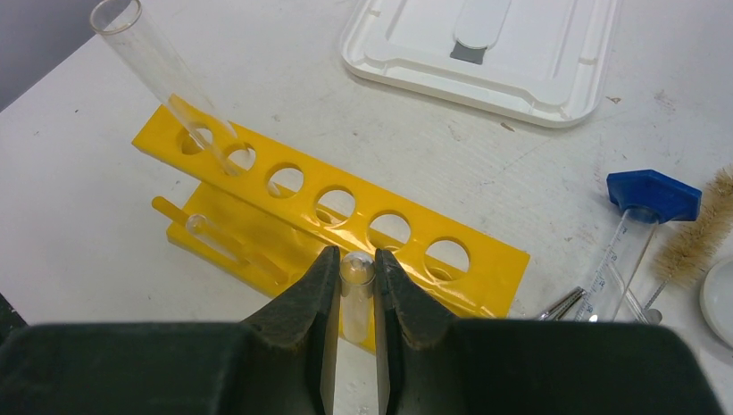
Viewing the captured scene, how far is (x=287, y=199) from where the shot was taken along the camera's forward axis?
204mm

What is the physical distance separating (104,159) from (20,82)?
0.19 meters

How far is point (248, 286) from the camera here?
281 mm

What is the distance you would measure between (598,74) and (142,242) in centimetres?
39.3

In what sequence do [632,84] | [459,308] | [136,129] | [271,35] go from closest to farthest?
[459,308], [632,84], [136,129], [271,35]

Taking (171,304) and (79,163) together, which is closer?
(171,304)

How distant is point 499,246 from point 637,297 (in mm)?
143

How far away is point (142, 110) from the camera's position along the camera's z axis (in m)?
0.35

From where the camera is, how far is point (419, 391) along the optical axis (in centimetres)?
5.3

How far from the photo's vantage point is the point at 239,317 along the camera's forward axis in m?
0.27

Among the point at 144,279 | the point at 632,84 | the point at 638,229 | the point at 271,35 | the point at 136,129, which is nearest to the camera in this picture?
the point at 638,229

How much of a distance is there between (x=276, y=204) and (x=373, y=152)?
0.13 metres

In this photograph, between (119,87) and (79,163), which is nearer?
(79,163)

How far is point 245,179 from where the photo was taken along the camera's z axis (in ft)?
0.69

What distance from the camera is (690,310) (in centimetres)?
25.0

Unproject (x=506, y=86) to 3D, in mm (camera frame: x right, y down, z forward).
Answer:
(115, -100, 319)

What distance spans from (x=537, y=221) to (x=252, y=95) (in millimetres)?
262

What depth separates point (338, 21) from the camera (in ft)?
1.22

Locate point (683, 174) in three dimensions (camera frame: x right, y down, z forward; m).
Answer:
(0.238, -0.025, 0.288)

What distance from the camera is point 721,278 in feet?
0.80

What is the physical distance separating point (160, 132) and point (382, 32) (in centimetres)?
21.9

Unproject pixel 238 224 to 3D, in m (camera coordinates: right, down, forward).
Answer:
(-0.093, 0.012, 0.281)

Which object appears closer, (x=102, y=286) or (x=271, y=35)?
(x=102, y=286)
